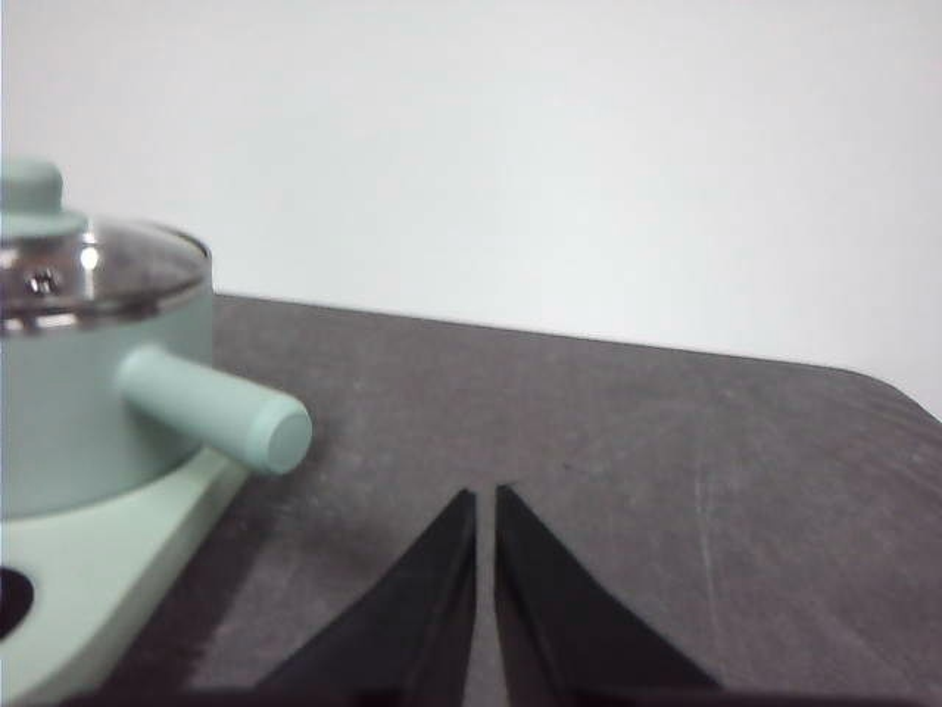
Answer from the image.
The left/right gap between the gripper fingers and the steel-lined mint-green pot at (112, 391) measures 15.5 centimetres to the left.
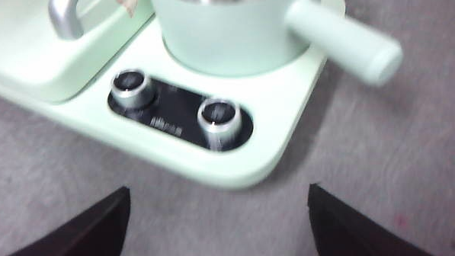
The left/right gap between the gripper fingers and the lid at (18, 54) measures 17.8 centimetres to the left.
